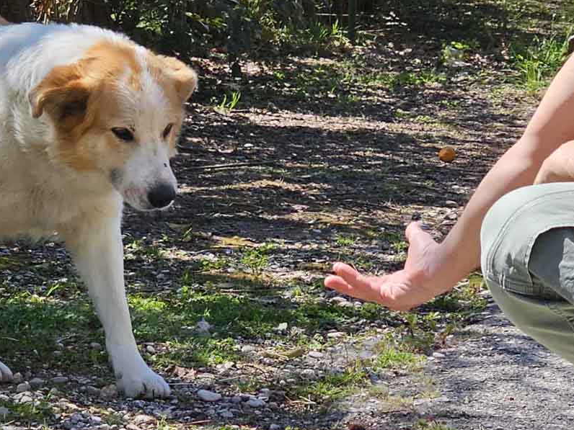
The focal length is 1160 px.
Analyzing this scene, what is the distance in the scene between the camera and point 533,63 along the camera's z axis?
11650mm

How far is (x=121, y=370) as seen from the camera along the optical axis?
4055 mm

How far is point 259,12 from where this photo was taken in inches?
415

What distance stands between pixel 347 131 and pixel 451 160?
1.14 meters

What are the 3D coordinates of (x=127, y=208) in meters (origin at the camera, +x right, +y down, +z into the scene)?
(-0.85, -0.03, 6.20)

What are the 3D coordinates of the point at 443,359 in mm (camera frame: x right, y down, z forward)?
(585, 538, 4325)

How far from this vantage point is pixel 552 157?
2.50m

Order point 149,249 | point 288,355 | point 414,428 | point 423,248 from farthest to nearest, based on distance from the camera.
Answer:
point 149,249 > point 288,355 > point 414,428 > point 423,248

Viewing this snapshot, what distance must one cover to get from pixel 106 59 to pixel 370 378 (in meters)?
1.45

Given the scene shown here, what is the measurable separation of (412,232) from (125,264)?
9.22ft

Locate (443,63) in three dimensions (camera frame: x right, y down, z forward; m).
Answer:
(1.61, -1.57, 11.97)

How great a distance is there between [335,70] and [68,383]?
749 cm

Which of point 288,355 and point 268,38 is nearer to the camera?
point 288,355

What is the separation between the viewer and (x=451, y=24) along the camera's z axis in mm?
13879

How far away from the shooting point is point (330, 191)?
708 cm

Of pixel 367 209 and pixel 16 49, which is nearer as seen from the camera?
pixel 16 49

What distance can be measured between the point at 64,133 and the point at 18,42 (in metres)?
0.49

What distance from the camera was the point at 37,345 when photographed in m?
4.38

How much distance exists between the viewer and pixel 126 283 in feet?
17.2

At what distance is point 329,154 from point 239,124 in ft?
3.23

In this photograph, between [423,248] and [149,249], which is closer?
[423,248]

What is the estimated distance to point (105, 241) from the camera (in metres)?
4.23

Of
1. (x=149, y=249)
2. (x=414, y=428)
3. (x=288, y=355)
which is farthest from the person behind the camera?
(x=149, y=249)
